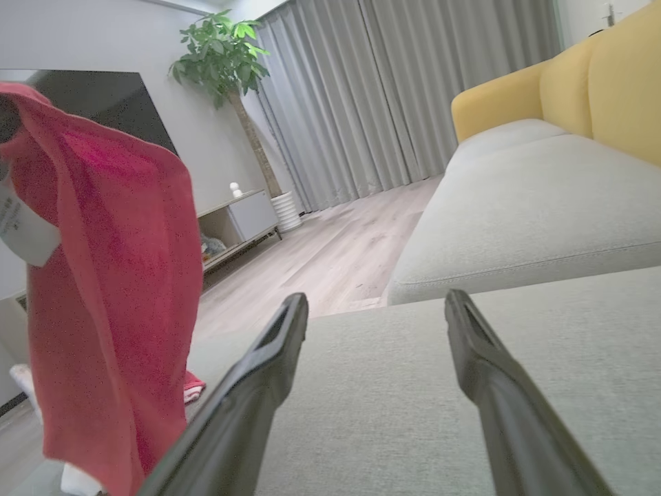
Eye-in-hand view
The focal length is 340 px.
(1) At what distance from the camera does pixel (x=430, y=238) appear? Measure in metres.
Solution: about 0.680m
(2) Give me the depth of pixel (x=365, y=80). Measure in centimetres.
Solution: about 349.3cm
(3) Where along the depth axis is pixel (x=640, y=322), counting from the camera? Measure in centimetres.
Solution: about 23.1cm
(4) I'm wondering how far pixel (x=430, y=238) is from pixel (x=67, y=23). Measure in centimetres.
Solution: about 297.7cm
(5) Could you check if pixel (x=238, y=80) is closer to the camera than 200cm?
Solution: no
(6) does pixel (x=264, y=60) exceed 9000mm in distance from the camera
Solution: no
